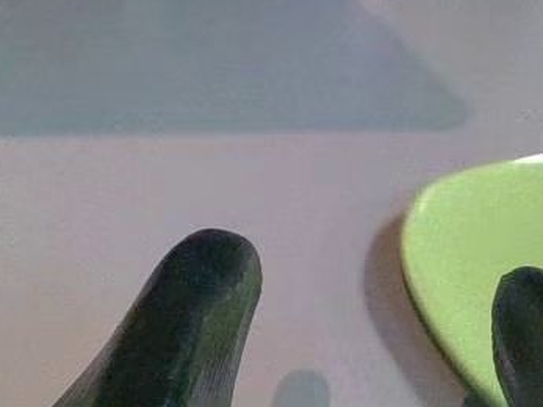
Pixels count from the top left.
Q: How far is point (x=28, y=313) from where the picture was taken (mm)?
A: 191 millimeters.
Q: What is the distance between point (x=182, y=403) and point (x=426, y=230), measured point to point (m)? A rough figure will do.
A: 0.18 meters.
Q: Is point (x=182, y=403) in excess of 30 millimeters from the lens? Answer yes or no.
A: Yes.
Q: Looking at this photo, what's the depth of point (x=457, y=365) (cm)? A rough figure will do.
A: 18 centimeters.
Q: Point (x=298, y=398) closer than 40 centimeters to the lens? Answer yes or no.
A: Yes.
